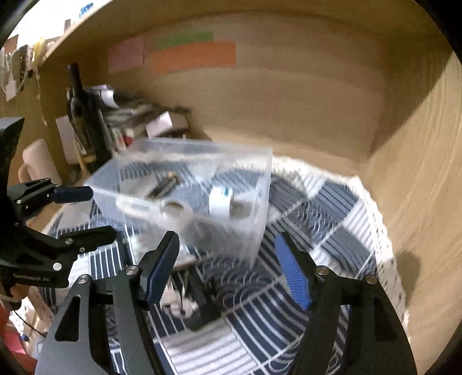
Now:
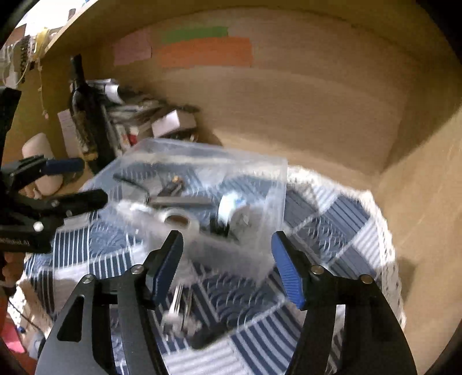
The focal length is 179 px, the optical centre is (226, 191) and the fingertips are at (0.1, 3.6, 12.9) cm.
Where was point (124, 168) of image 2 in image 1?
[121, 168]
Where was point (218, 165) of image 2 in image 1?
[209, 160]
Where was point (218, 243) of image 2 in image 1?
[211, 228]
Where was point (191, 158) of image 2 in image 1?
[184, 155]
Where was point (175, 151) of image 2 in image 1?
[169, 150]
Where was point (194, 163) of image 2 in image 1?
[187, 160]
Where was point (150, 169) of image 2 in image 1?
[146, 167]
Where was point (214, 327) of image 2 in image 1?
[211, 306]
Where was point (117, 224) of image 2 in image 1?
[117, 218]
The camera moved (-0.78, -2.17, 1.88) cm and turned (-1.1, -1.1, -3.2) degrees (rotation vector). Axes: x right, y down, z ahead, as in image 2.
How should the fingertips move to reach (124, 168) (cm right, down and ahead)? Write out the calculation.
In image 1: (121, 168)
Lens distortion: too large to triangulate
Depth by eye ≈ 26.2 cm
Right of the camera ≈ -17.1 cm
Down from the camera ≈ -3.8 cm
Offset = (right, down, depth) − fingertips = (-17.1, -3.8, 26.2) − (0.1, 3.6, 12.9) = (-17.2, -7.4, 13.3) cm
Between the fingers? no
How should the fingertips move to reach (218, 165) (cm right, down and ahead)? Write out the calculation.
In image 1: (209, 160)
Lens distortion: small
Corrected for the turn = (209, 160) rotated by (1.1, 1.1, 3.2) degrees = (214, 156)
Parallax in y = 156 − 165 = -9 px, too small to triangulate
Depth by eye ≈ 33.2 cm
Right of the camera = (x − centre x) × depth ÷ focal length = (218 − 226) × 33.2 ÷ 179 = -1.5 cm
Down from the camera = (y − centre y) × depth ÷ focal length = (165 − 191) × 33.2 ÷ 179 = -4.8 cm
Offset = (right, down, depth) − fingertips = (-1.5, -4.8, 33.2) − (0.1, 3.6, 12.9) = (-1.6, -8.4, 20.3) cm
Between the fingers? no
